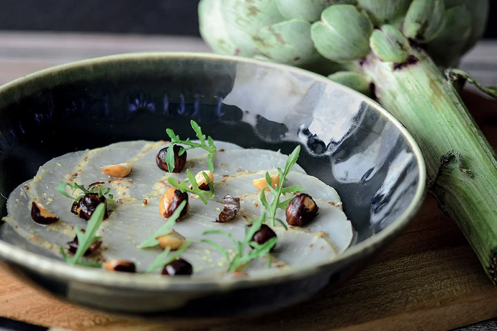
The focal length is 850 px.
the artichoke carpaccio at (194, 225) long side: 15.0 cm.
the green leaf garnish at (280, 189) aperture needed: 1.7 cm.
the roasted hazelnut at (88, 250) measured width: 1.3 cm.
required jaw opening for the whole hazelnut at (301, 210): 1.6 cm.
further back: the artichoke leaf at (287, 42) or the roasted hazelnut at (88, 250): The artichoke leaf.
the green leaf garnish at (280, 189) depth value: 38.0 cm.
the green leaf garnish at (280, 189) size along longest axis: 3.7 cm.
estimated 3D distance, the artichoke carpaccio at (194, 225) to the green leaf garnish at (280, 189): 4.2 cm.
